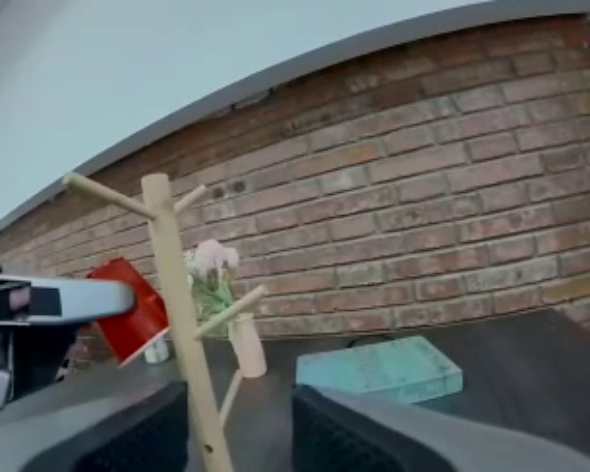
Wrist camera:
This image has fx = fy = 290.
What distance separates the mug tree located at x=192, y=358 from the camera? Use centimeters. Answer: 19.5 centimetres
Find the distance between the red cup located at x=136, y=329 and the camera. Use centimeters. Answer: 18.5 centimetres
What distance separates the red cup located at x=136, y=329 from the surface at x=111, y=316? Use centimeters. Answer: 2.3 centimetres
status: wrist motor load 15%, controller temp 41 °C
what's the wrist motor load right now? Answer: 15% load
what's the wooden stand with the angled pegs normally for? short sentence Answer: It's for hanging mugs or cups.
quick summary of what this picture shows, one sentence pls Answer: A wooden peg stand in front of a dark table, with a red cup held near it, a vase of flowers and a flat teal object, all against a brick wall.
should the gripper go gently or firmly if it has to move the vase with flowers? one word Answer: Gently
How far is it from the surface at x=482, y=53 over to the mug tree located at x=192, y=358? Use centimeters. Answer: 86.4 centimetres
